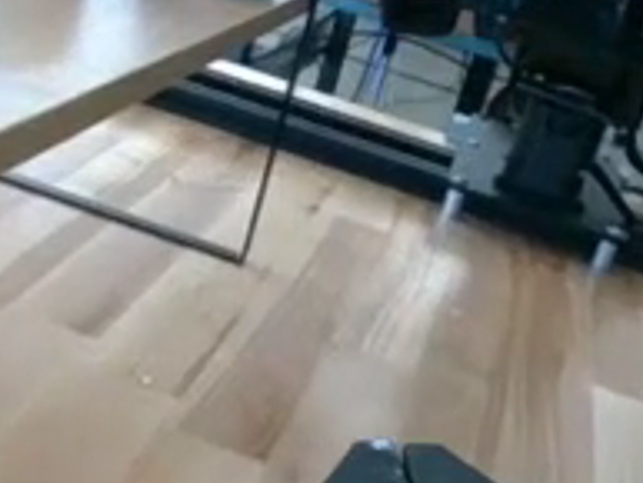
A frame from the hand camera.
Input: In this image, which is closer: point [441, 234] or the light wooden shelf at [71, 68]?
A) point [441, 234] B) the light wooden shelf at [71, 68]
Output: B) the light wooden shelf at [71, 68]
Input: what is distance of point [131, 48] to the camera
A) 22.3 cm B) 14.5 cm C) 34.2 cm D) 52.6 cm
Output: C) 34.2 cm
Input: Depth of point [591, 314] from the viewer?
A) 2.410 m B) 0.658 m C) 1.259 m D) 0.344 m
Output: B) 0.658 m
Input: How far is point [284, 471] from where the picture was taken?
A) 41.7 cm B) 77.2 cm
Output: A) 41.7 cm
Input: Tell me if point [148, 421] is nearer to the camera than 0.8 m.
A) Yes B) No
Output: A) Yes
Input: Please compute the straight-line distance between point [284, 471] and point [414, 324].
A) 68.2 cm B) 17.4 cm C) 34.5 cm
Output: B) 17.4 cm
